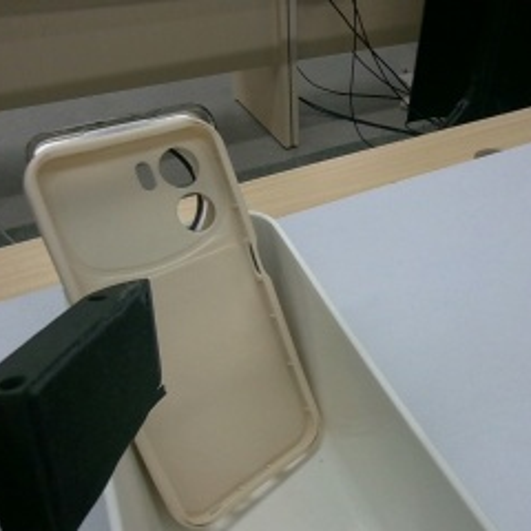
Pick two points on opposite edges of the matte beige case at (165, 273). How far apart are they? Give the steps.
True size ≈ 17.6 cm
Edges: (107, 127), (253, 493)
Apparent size = √((253 - 107)² + (493 - 127)²) = 394 px
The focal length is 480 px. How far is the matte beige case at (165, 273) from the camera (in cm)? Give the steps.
Distance from the camera = focal length × true size / apparent size = 480 × 17.6 / 394 = 21.4 cm
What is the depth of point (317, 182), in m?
0.482
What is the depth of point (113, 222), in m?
0.195
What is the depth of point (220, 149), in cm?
20.9
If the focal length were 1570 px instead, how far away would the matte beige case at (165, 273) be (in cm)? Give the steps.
Distance from the camera = focal length × true size / apparent size = 1570 × 17.6 / 394 = 70.1 cm
